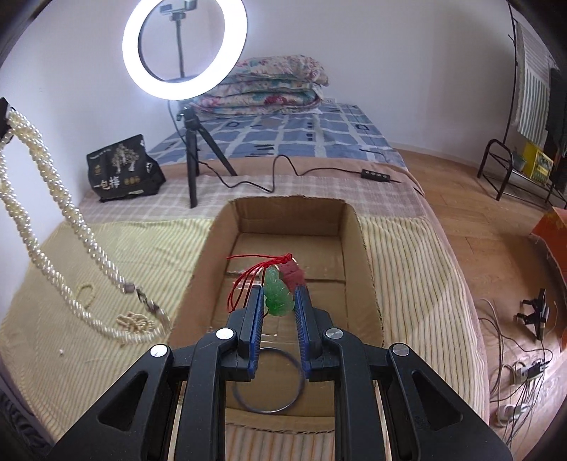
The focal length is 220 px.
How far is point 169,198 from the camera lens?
1.428ft

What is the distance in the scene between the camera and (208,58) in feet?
0.835

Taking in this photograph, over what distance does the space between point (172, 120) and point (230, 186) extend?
82.7 centimetres

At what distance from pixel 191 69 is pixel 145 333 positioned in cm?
41.6

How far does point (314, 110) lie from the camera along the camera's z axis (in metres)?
0.990

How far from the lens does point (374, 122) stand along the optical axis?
1.325m

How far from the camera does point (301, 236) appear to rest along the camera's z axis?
1.031 ft

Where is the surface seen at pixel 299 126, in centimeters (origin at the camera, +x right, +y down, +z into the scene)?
(8.3, -43.9, 79.9)

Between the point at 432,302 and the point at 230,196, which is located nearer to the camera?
the point at 432,302

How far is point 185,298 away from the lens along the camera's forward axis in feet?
0.615

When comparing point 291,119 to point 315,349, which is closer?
point 315,349

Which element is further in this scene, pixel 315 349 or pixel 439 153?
pixel 439 153

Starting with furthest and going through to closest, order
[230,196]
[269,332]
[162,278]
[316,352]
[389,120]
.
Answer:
[389,120] → [230,196] → [162,278] → [269,332] → [316,352]

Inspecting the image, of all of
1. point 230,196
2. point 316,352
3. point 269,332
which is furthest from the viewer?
point 230,196

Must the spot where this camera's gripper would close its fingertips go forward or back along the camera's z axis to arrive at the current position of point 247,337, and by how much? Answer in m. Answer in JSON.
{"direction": "back", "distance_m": 0.054}

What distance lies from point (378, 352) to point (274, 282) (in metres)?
0.072

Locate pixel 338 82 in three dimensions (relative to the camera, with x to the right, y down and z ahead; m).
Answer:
(0.406, -1.043, 1.182)

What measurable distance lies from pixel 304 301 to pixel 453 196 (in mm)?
1328

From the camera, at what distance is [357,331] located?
193 mm

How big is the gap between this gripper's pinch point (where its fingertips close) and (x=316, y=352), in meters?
0.062

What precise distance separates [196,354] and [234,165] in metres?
0.514

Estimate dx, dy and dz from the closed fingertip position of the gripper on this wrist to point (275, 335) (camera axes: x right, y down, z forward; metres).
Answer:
(-0.005, 0.068, 0.084)

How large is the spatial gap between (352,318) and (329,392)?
0.082 m

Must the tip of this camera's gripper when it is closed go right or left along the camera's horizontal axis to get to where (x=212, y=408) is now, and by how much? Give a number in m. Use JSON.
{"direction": "left", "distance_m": 0.019}

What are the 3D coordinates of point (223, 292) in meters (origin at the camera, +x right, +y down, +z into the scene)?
(-0.067, 0.068, 0.254)

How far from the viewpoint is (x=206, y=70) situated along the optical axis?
0.270m

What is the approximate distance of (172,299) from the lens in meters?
0.253
